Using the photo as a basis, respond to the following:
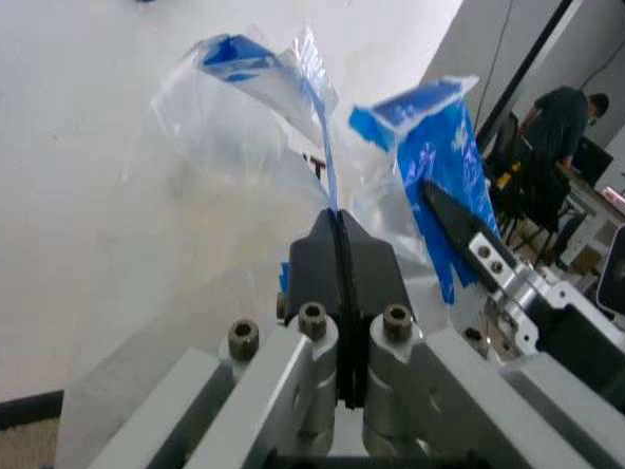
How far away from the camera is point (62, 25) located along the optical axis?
33.7cm

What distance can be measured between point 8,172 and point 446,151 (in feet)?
1.496

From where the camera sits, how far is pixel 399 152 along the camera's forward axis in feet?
0.743

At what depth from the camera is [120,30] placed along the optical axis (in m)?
0.366

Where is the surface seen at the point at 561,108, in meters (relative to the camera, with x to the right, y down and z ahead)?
(2.325, -0.884, 3.197)

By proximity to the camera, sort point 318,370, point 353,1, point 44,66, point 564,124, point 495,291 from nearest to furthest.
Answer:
point 318,370, point 495,291, point 44,66, point 353,1, point 564,124

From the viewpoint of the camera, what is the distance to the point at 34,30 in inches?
12.87

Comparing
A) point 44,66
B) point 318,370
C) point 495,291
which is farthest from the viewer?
point 44,66

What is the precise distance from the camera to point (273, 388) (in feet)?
0.219

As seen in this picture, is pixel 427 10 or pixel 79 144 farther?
pixel 427 10

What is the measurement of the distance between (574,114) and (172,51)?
12.357 ft

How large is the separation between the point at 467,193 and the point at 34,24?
40.8cm

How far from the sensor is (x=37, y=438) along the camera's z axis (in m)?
0.572

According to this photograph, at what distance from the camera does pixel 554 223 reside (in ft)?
11.160

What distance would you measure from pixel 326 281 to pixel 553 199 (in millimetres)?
3925

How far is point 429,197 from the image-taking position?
0.732 ft

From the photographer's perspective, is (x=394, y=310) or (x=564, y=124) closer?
(x=394, y=310)

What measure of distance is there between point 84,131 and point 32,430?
1.439 feet

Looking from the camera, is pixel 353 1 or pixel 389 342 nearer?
pixel 389 342

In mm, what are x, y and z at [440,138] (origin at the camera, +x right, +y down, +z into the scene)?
(84, -47, 224)

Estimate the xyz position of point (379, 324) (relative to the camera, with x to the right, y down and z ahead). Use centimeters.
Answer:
(1.8, 1.8, 9.0)

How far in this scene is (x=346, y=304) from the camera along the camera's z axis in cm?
10.0

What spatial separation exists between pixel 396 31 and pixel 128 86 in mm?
432
